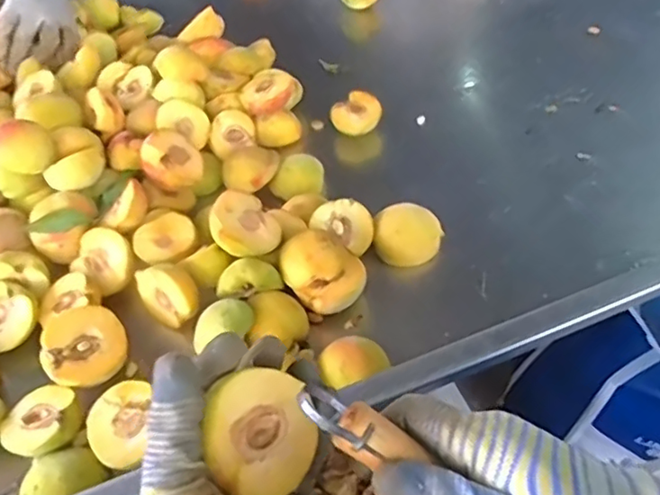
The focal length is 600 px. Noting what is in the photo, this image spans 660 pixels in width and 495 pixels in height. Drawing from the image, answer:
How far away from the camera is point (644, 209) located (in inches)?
23.57

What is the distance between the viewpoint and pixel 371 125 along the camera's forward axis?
683mm

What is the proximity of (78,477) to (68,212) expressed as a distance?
9.67 inches

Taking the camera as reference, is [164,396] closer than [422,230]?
Yes

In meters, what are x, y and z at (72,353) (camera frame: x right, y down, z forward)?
(-0.206, 0.084, 0.477)

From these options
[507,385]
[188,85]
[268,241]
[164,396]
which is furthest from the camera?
[507,385]

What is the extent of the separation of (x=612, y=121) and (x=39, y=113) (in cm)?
63.4

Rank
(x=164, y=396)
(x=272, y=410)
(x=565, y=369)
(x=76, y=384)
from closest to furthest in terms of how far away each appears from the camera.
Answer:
(x=164, y=396)
(x=272, y=410)
(x=76, y=384)
(x=565, y=369)

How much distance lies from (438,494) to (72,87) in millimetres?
645

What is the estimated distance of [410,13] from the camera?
4.471 ft

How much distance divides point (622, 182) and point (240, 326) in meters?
0.42

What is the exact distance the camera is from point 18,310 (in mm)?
518

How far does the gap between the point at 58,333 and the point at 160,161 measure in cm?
19.5

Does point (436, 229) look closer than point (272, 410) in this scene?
No

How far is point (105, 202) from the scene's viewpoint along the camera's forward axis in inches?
22.74

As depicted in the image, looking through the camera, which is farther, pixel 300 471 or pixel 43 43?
pixel 43 43

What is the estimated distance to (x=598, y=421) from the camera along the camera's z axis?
68.8 cm

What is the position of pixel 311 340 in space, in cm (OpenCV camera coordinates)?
(-1.6, 8.1, 51.9)

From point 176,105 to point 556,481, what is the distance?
1.777 ft

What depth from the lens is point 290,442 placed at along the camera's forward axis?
29.7 centimetres

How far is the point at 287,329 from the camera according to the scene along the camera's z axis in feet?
1.62

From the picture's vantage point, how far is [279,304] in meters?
0.50

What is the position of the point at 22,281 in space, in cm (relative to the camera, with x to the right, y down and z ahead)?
(-27.5, 3.0, 53.4)
